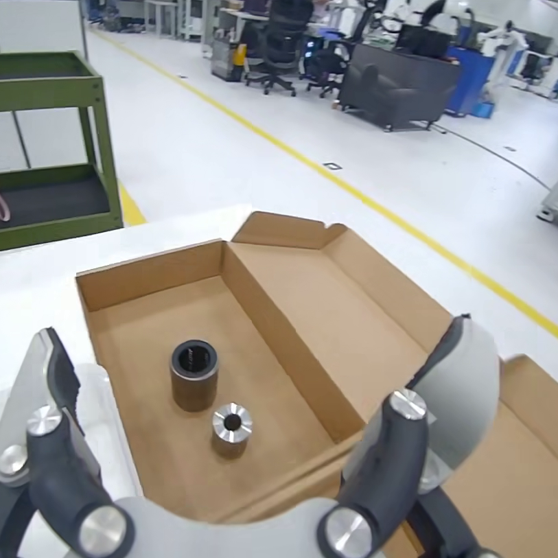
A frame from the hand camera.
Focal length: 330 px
What does the cylinder located at <195, 359> measure lengthwise? [cm]
8.1
Tell me if the cylinder located at <195, 359> would slide into a 3.5 cm opening without touching the sides.
No
What depth would a depth sensor at the camera report for the cylinder located at <195, 359>? [cm]
35.4
